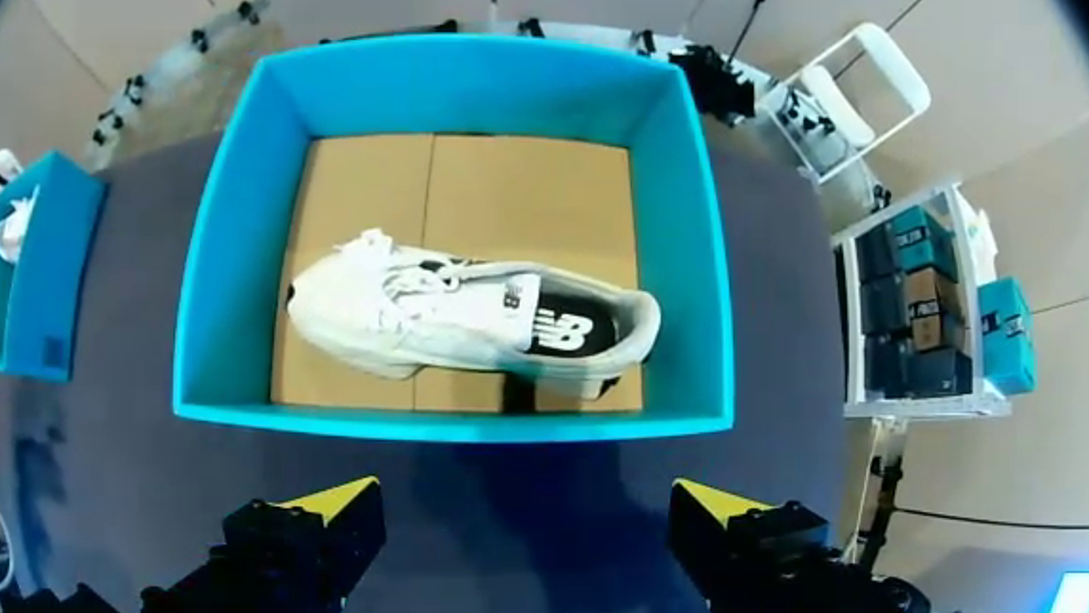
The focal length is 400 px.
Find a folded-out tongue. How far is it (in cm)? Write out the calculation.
Pixel: (497, 305)
Opposite edges: (438, 312), (534, 312)
Apparent size = 534 − 438 = 96 px
Physical size ≈ 6.3 cm
Depth = focal length × physical size / apparent size = 400 × 6.3 / 96 = 26.2 cm
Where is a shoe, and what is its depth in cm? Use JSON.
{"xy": [389, 309], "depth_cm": 26.4}
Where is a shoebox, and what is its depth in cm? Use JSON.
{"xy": [455, 96], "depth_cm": 32.0}
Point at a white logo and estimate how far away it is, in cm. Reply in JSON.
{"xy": [566, 330], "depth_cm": 32.0}
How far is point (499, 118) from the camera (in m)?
0.359
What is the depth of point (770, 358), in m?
0.399
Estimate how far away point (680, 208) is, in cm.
29.7
